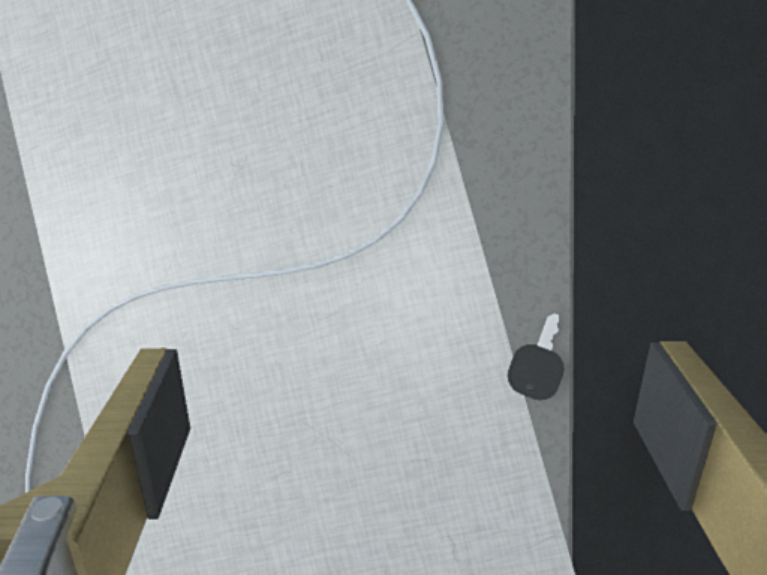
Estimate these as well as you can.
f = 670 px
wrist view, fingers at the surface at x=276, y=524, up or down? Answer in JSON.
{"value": "down"}
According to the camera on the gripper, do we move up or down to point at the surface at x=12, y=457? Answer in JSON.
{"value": "down"}
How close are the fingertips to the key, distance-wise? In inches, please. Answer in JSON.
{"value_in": 8.2}
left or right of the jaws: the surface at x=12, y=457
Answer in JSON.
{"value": "left"}
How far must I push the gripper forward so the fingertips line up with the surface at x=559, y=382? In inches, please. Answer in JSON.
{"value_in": 6.1}
